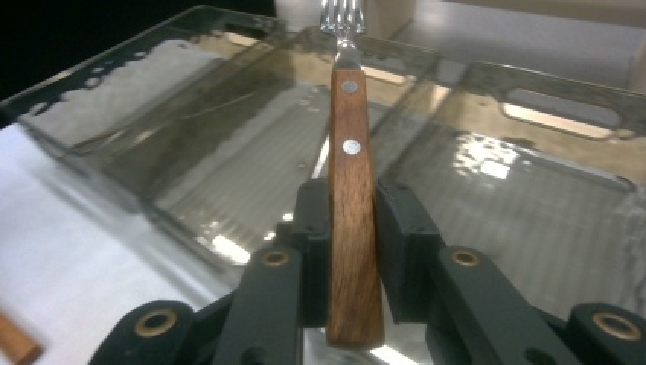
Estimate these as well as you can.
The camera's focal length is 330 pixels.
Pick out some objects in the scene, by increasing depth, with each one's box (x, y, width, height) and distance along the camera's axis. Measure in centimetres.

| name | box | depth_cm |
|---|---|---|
| brown wooden handle | [326, 70, 58, 278] | 9.0 |
| clear plastic tray | [373, 64, 273, 254] | 29.0 |
| clear plastic tray | [0, 6, 283, 161] | 36.5 |

